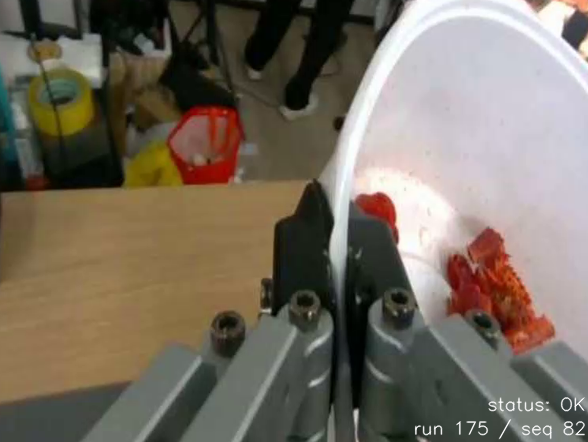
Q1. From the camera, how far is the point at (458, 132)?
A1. 22.1 centimetres.

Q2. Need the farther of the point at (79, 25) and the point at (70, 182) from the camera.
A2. The point at (79, 25).

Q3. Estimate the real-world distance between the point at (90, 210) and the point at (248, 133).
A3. 147.4 centimetres.

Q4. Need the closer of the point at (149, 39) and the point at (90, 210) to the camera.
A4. The point at (90, 210).

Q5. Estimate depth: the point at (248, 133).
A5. 202.8 centimetres.

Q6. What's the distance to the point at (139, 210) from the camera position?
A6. 61.8 centimetres.

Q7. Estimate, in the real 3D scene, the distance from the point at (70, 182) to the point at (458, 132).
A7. 85.5 centimetres.

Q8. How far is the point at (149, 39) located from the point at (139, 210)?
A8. 151.3 centimetres.

